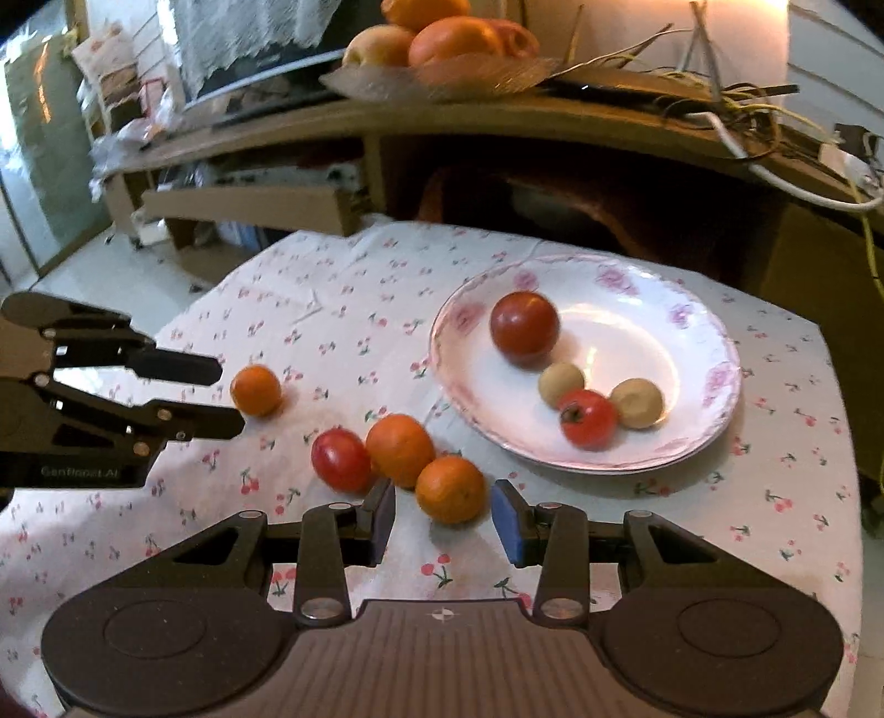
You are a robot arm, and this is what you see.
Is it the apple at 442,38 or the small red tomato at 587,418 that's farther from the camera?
The more distant is the apple.

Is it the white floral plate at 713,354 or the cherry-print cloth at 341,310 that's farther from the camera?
The more distant is the cherry-print cloth.

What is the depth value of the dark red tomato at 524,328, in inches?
I'd estimate 8.9 inches.

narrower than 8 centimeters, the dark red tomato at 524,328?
Yep

